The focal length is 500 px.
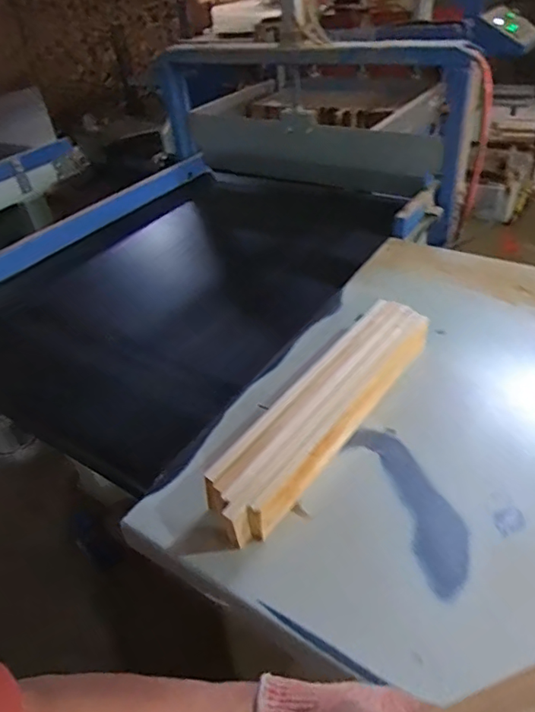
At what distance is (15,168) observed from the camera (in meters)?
2.05

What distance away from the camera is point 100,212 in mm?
1517

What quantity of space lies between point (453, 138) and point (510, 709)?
122.8cm

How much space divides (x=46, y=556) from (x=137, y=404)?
2.966ft

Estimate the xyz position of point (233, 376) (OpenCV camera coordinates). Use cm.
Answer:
(-6.7, 4.1, 98.7)

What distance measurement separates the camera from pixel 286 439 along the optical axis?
679mm

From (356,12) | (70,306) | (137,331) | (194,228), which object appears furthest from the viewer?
(356,12)

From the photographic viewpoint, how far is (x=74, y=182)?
2.04 meters

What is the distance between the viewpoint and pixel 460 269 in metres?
1.09

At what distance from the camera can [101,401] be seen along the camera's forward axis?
3.193ft

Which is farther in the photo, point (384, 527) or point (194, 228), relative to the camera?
point (194, 228)

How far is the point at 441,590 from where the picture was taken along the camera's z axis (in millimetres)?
570

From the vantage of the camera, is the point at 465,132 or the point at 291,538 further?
the point at 465,132

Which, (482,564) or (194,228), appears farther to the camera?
(194,228)

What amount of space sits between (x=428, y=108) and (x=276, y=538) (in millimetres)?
1885

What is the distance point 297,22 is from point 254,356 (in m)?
0.91

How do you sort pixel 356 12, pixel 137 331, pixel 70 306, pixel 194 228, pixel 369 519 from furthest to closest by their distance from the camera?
pixel 356 12
pixel 194 228
pixel 70 306
pixel 137 331
pixel 369 519

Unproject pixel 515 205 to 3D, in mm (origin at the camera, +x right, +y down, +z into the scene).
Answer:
(988, -601, 1992)

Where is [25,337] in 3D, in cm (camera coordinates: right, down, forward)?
(-50.2, -3.9, 103.7)

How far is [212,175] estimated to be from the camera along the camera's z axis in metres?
1.68

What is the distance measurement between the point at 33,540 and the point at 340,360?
4.361ft

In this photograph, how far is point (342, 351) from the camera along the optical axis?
2.633 ft

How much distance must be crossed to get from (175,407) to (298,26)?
40.95 inches
